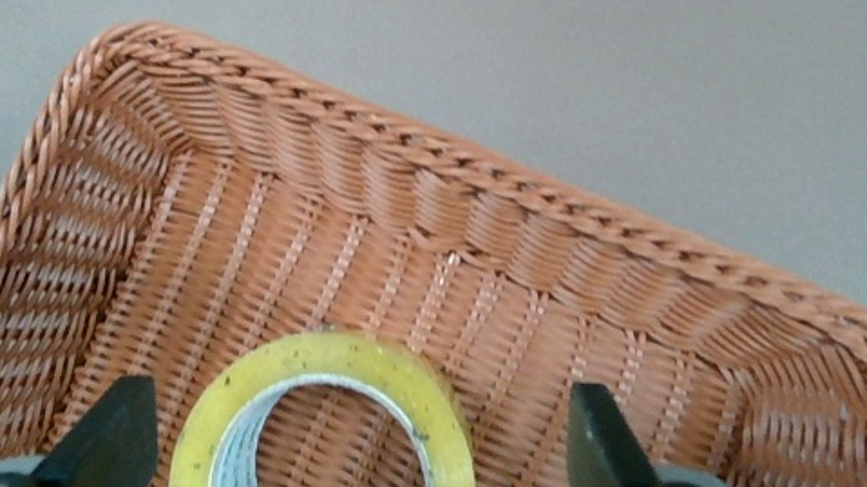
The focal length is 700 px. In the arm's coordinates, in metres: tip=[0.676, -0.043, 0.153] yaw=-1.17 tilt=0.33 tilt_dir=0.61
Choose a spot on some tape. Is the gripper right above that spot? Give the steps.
Tape: at (323, 355)
Spot straight below the gripper: (400, 384)
Offset right in the picture ≈ -0.029 m
Offset up in the picture ≈ 0.011 m
Picture right, in the arm's axes = (cos(yaw), sin(yaw)) = (cos(-1.17), sin(-1.17)) = (0.390, -0.921)
Picture up, in the arm's axes = (-sin(yaw), cos(yaw)) = (0.921, 0.390)
Move = offset right × picture right + offset up × picture up = -0.029 × (0.390, -0.921) + 0.011 × (0.921, 0.390) = (-0.001, 0.031) m
New position = tip + move = (0.676, -0.043) + (-0.001, 0.031) = (0.675, -0.012) m
Distance to move = √((-0.001)² + 0.031²) = 0.031 m
Lined up (within 0.02 m)? 0.031 ≥ 0.02, so no
